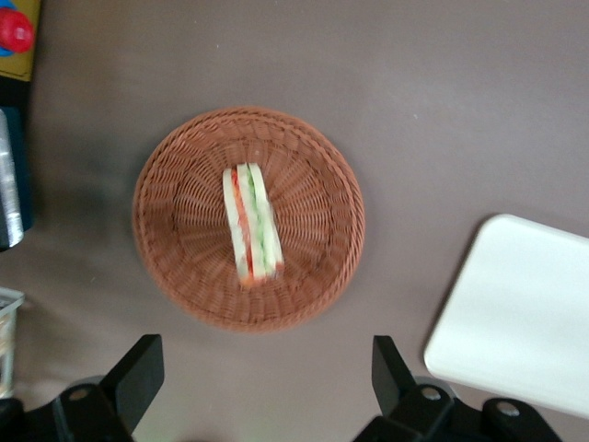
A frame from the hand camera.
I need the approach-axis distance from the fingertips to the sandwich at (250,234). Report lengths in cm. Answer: ~24.8 centimeters
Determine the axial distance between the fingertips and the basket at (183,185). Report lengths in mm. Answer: ~334 millimeters
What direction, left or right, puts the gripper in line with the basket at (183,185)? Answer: left
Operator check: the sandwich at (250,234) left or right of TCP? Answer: left
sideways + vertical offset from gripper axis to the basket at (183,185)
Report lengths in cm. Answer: left 14.0 centimeters, up 5.3 centimeters
